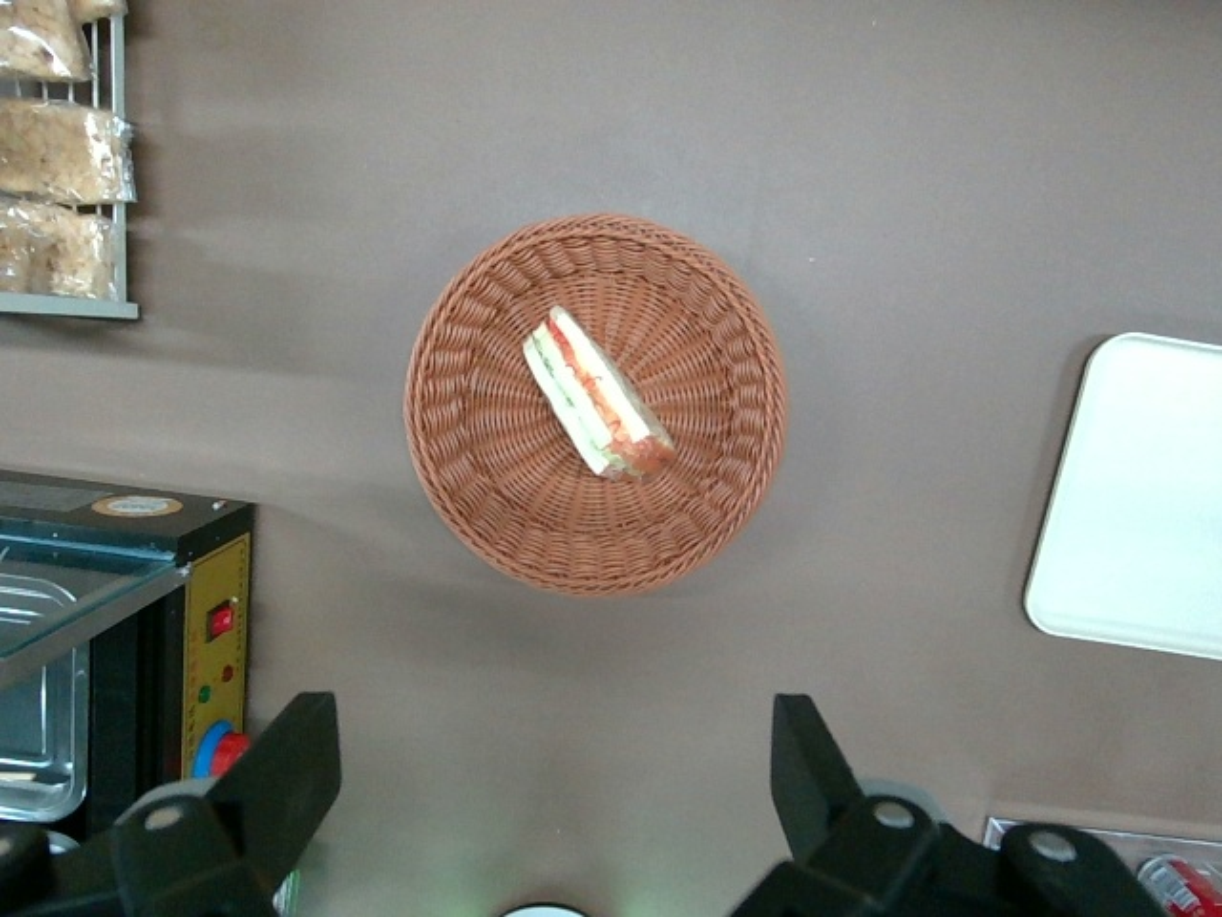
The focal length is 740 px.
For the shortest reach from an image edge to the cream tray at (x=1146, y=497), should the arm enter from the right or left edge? right
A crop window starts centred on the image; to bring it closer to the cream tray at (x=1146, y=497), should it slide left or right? right
